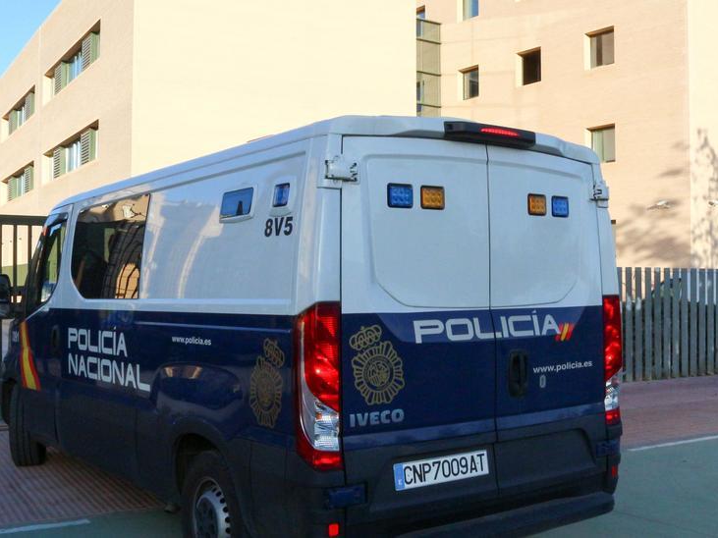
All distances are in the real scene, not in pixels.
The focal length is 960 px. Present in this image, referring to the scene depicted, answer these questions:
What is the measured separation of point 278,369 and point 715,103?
75.1 ft

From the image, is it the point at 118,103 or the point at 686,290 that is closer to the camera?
the point at 686,290

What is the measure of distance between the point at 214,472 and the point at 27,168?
31.3 metres

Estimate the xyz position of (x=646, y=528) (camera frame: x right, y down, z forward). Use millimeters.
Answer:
(1762, 1594, 5768)

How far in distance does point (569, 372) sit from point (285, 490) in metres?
1.59

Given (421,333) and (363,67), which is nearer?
(421,333)

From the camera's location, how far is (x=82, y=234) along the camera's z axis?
6.50 meters

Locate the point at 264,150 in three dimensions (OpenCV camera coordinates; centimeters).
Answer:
(-44, -56, 460)

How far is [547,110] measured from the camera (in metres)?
27.7

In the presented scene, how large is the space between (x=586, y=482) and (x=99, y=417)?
296 centimetres

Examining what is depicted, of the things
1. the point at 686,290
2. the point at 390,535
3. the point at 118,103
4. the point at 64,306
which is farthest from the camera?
the point at 118,103

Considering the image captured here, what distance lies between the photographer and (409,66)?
91.8 ft

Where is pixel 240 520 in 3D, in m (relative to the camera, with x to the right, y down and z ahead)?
(-0.54, 1.16, 4.49)

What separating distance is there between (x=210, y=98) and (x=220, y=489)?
20398 mm

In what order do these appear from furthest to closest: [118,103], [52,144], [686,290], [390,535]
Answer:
[52,144] → [118,103] → [686,290] → [390,535]

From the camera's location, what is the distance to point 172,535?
5732mm

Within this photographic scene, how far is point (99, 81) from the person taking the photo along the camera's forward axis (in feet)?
82.9

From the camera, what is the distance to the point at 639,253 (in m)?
25.4

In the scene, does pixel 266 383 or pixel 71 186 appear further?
pixel 71 186

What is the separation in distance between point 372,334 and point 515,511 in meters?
1.19

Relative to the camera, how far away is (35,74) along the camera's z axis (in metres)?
32.1

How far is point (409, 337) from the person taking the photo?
14.0 feet

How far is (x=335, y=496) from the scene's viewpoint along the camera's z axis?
4.05 meters
